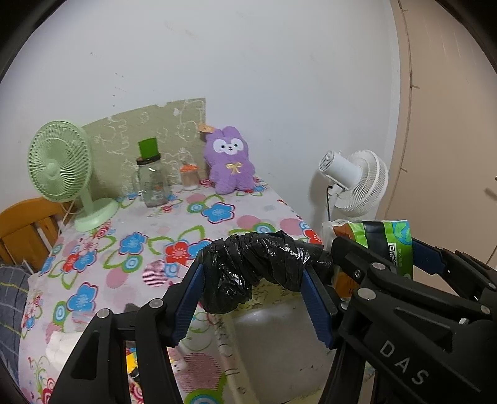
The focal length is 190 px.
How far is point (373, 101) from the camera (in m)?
0.689
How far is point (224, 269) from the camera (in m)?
0.116
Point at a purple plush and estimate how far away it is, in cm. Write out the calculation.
Pixel: (230, 161)
Edge pixels: (207, 166), (248, 157)
Size in the image = sqrt((248 - 207)^2 + (166 - 157)^2) = 42 px
Actual size ≈ 12.4 cm
Distance = focal length * actual size / size in the image = 190 * 12.4 / 42 = 56.1 cm
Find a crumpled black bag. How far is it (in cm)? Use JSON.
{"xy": [258, 267], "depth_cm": 11.5}
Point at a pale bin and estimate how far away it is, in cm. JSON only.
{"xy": [280, 345], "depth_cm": 19.5}
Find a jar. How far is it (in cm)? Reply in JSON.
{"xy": [152, 183], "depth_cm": 45.6}
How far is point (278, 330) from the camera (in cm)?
21.3
